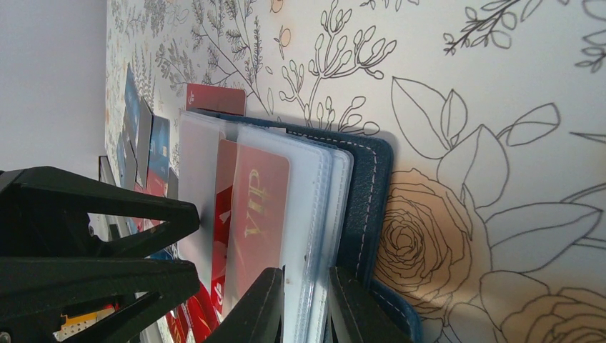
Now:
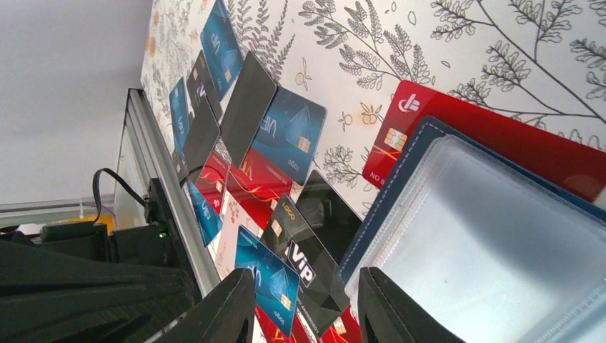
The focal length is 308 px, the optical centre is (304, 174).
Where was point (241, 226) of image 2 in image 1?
hidden
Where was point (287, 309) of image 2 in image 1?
hidden
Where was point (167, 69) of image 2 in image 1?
[114, 129]
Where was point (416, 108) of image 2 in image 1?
[193, 99]
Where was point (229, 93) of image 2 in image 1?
[137, 131]
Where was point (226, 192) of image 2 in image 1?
hidden
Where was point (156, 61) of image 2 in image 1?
[109, 126]
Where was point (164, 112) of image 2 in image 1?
[115, 165]
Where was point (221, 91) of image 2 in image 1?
[135, 132]
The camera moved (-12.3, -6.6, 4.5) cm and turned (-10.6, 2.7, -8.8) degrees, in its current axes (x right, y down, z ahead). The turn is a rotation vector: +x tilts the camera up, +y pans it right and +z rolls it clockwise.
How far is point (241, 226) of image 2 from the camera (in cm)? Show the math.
In image 1: hidden, so can't triangulate
Depth ≈ 26.5 cm
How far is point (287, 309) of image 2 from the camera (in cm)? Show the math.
In image 1: hidden, so can't triangulate
Depth ≈ 22.2 cm
